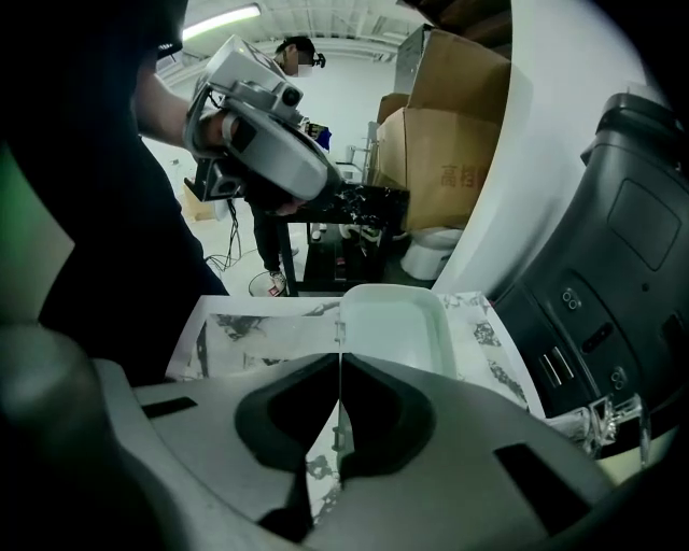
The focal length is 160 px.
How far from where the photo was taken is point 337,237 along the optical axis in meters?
1.205

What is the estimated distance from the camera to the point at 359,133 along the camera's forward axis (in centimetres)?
218.2

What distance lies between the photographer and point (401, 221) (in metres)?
0.610

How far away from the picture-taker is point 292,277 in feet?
2.567

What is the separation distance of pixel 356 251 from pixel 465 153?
0.797 meters

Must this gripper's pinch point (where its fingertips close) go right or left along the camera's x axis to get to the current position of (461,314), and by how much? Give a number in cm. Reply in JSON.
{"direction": "right", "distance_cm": 18.7}

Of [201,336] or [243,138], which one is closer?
[243,138]

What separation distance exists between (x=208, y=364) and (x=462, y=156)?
85.2cm

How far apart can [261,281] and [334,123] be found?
8.651 feet

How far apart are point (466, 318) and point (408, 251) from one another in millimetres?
875

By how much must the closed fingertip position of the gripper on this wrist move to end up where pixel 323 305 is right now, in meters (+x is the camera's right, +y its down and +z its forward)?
(-0.018, -0.012, 0.092)

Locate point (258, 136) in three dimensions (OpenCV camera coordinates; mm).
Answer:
(-51, -81, 74)

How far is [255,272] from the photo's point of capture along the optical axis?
1.411m

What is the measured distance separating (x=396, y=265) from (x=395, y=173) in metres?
0.649

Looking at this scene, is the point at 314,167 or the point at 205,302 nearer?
the point at 314,167

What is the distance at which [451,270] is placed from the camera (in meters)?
0.590

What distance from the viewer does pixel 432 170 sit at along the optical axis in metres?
0.492

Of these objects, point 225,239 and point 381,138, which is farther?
point 225,239

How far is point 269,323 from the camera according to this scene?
17.7cm

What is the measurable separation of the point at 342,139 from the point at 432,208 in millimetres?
2559

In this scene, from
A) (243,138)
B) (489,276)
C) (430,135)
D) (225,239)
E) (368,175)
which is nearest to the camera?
(243,138)

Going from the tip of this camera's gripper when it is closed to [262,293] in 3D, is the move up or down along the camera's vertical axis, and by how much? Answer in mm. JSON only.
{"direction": "down", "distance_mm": 115}

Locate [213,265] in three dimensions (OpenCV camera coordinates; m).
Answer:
(-1.357, -0.073, 1.439)

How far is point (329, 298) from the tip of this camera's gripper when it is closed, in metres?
0.103

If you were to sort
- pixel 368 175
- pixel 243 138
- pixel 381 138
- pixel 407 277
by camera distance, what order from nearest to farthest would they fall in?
pixel 243 138, pixel 381 138, pixel 368 175, pixel 407 277

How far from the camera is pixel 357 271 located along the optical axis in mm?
932

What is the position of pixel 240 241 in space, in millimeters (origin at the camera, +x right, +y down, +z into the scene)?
(-1245, -370, 1763)
